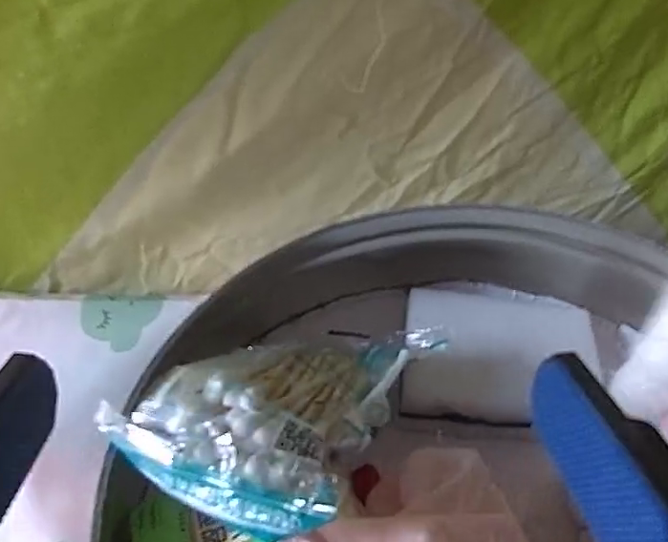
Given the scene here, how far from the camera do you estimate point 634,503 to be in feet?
0.247

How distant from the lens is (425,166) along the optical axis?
26.3 centimetres

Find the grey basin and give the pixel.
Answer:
(157, 381)

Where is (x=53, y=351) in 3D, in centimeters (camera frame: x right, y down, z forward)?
(-12.8, 4.0, 24.6)

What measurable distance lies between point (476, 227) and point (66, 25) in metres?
0.185

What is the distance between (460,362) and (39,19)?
20.2 cm

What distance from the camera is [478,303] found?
251 mm

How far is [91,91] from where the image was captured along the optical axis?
191mm

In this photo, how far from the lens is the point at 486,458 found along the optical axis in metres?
0.217

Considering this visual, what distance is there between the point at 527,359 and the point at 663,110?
0.471 feet

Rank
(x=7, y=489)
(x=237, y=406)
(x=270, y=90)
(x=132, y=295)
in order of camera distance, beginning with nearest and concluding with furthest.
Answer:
1. (x=7, y=489)
2. (x=237, y=406)
3. (x=270, y=90)
4. (x=132, y=295)

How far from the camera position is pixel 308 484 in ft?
0.423

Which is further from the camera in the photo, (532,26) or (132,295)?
(132,295)

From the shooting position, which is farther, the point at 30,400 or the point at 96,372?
the point at 96,372

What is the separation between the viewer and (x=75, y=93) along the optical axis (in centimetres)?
19.0

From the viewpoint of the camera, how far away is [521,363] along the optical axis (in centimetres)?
23.2

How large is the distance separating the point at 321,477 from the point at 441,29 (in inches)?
6.62

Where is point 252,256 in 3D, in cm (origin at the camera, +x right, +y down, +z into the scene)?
(-4.0, -0.7, 28.7)
